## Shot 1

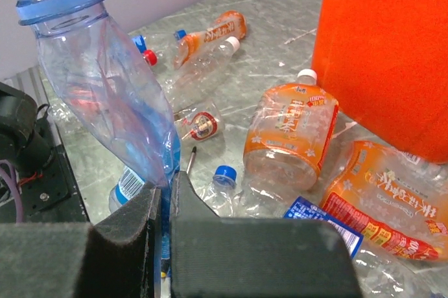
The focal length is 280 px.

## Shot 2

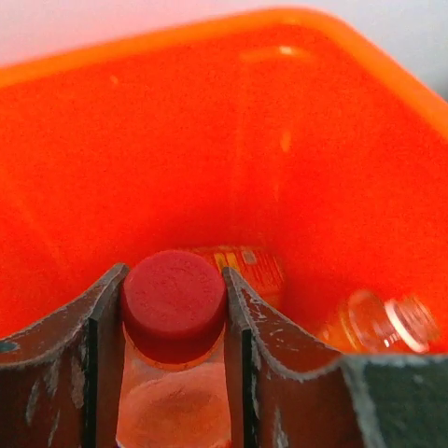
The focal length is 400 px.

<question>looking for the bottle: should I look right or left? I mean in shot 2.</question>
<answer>Right</answer>
